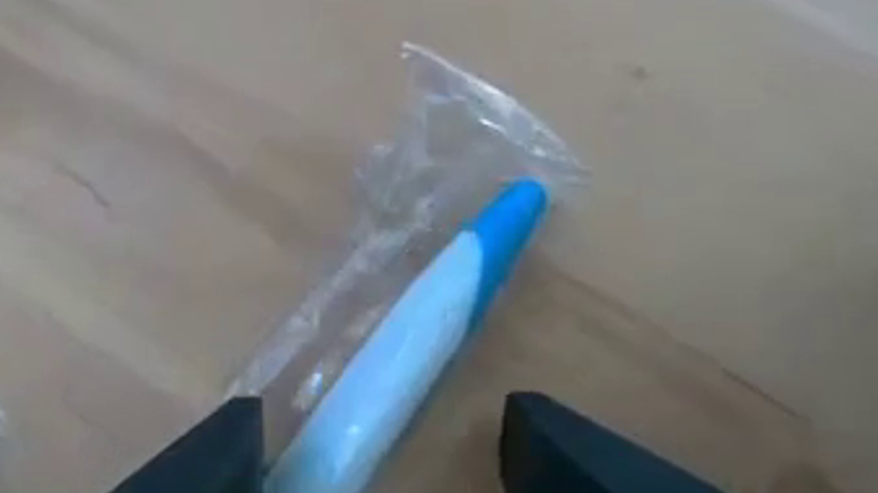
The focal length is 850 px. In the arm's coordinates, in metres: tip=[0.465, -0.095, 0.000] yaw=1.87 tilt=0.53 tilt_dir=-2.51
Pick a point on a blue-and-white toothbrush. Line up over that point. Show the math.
Blue-and-white toothbrush: at (320, 473)
Going straight down, the gripper lands at: (399, 422)
Gap right in the picture: about -0.010 m
Gap up in the picture: about -0.005 m
Picture right, in the arm's axes = (cos(yaw), sin(yaw)) = (cos(1.87), sin(1.87)) = (-0.295, 0.956)
Picture up, in the arm's axes = (-sin(yaw), cos(yaw)) = (-0.956, -0.295)
Move = gap right * picture right + gap up * picture up = -0.010 * (-0.295, 0.956) + (-0.005) * (-0.956, -0.295) = (0.008, -0.008) m
Goal = tip + move = (0.465, -0.095) + (0.008, -0.008) = (0.473, -0.103) m
Length of the move = sqrt(0.008^2 + (-0.008)^2) = 0.011 m
Lined up to begin with (within 0.02 m)? 0.011 < 0.02, so yes
